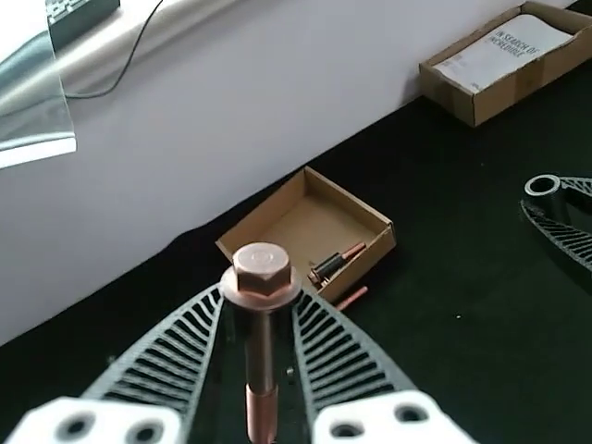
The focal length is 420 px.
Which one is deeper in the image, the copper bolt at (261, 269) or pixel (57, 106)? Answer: pixel (57, 106)
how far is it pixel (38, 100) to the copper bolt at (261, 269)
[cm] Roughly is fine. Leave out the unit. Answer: 41
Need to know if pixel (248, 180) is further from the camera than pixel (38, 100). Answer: Yes
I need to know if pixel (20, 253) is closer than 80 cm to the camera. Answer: Yes
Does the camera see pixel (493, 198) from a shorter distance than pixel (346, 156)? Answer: Yes
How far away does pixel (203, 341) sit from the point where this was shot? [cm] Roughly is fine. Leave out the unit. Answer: 10
